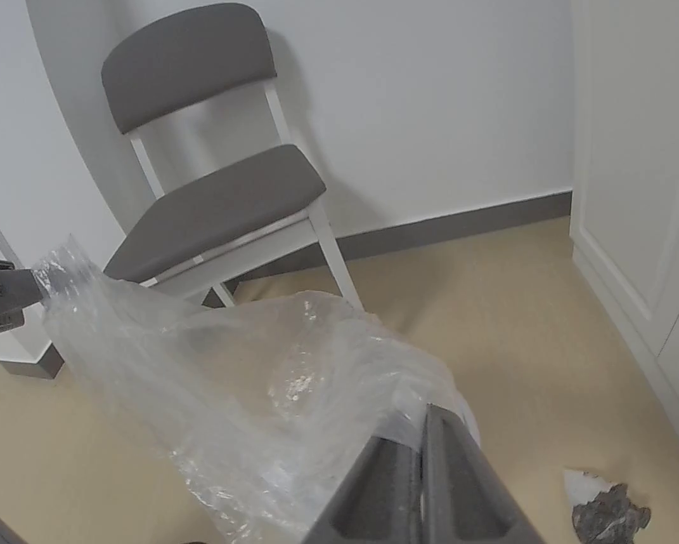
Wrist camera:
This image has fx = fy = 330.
### Range to point [523, 88]?
(1) 662 mm
(2) 1379 mm
(1)

### Find the real distance, not the image one, between point [493, 442] and point [240, 294].
(1) 494 mm
(2) 901 mm
(2)

### I want the one farther from the camera, point [160, 186] or point [448, 259].
(1) point [448, 259]
(2) point [160, 186]
(1)

